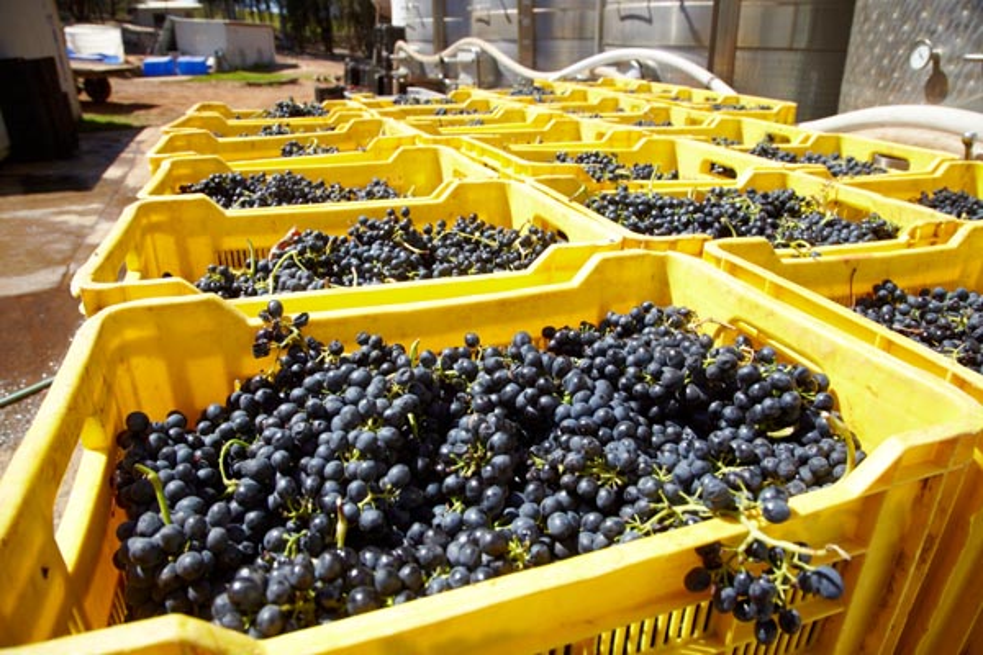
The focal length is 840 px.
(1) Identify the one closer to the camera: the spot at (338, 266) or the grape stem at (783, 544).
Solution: the grape stem at (783, 544)
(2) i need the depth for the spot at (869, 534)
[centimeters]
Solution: 53.3 centimeters
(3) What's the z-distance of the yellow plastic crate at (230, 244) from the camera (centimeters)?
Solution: 83.6 centimeters
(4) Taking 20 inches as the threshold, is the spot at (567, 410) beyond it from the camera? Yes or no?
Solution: yes
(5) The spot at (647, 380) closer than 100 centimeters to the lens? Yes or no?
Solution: yes
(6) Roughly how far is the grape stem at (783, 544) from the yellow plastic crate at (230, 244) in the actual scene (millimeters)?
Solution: 591 millimeters
